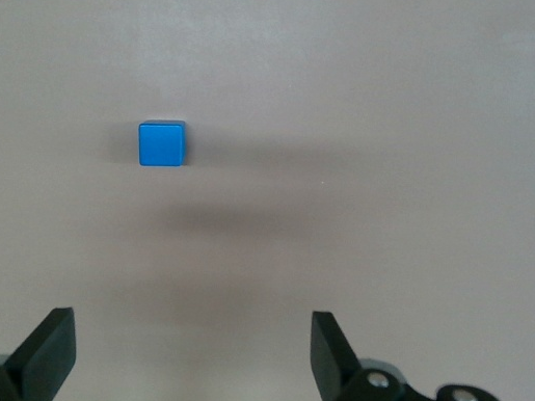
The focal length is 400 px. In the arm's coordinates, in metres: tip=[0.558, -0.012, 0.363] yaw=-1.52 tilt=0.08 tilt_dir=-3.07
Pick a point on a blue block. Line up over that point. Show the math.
Blue block: pixel (161, 137)
Spot straight below the gripper: (211, 162)
Gap right in the picture ≈ -0.056 m
Gap up in the picture ≈ 0.039 m
Picture right, in the arm's axes = (cos(yaw), sin(yaw)) = (cos(-1.52), sin(-1.52)) = (0.051, -0.999)
Picture up, in the arm's axes = (-sin(yaw), cos(yaw)) = (0.999, 0.051)
Move = gap right × picture right + gap up × picture up = -0.056 × (0.051, -0.999) + 0.039 × (0.999, 0.051) = (0.036, 0.058) m
Goal = tip + move = (0.558, -0.012) + (0.036, 0.058) = (0.594, 0.046) m
Distance to move = √(0.036² + 0.058²) = 0.068 m
Lined up before the move (within 0.02 m)? 0.068 ≥ 0.02, so no
